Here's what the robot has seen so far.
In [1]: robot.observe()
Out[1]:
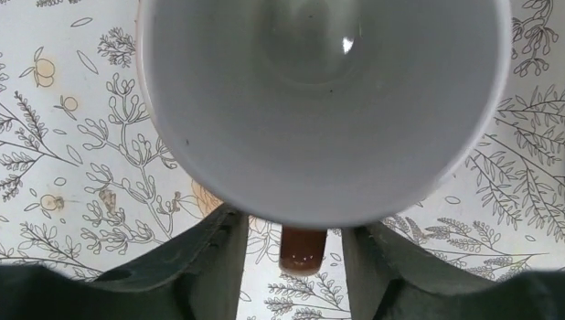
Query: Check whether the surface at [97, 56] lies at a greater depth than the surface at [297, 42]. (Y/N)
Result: Y
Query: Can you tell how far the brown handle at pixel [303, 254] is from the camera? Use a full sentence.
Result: The brown handle at pixel [303, 254] has a depth from the camera of 12.9 centimeters.
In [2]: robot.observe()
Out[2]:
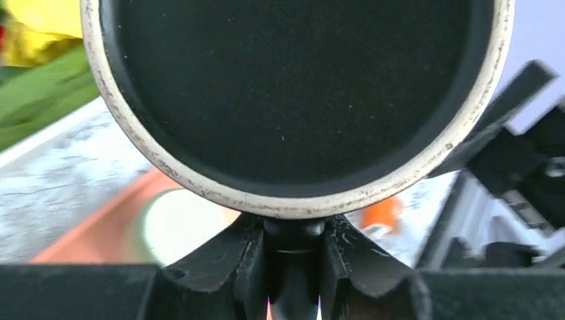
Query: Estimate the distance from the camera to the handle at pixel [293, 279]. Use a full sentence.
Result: In camera coordinates, the handle at pixel [293, 279] has a depth of 11.4 centimeters.
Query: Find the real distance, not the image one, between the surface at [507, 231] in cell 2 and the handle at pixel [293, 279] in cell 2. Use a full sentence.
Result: From the surface at [507, 231] in cell 2 to the handle at pixel [293, 279] in cell 2 it is 81.3 centimeters.
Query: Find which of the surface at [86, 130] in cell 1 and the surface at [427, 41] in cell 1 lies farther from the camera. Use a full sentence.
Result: Between the surface at [427, 41] in cell 1 and the surface at [86, 130] in cell 1, the one that lies farther from the camera is the surface at [86, 130] in cell 1.
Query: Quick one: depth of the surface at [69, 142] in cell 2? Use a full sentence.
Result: The image puts the surface at [69, 142] in cell 2 at a depth of 44.2 centimeters.
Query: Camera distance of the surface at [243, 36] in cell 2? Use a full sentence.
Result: From the lens, the surface at [243, 36] in cell 2 is about 9.0 centimeters away.
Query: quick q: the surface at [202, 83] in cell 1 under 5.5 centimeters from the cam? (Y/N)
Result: N
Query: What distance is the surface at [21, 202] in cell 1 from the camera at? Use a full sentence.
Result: The range from the camera to the surface at [21, 202] in cell 1 is 21.3 centimeters.
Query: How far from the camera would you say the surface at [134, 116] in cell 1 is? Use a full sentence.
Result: The camera's distance to the surface at [134, 116] in cell 1 comes out to 19.8 centimeters.
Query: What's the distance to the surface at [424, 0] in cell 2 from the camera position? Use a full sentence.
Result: In camera coordinates, the surface at [424, 0] in cell 2 has a depth of 8.5 centimeters.
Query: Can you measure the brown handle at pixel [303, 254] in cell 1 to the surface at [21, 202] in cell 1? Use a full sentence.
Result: From the brown handle at pixel [303, 254] in cell 1 to the surface at [21, 202] in cell 1 it is 16.8 centimeters.
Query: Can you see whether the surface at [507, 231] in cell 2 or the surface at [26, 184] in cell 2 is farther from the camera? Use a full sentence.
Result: Of the surface at [507, 231] in cell 2 and the surface at [26, 184] in cell 2, the one farther from the camera is the surface at [507, 231] in cell 2.
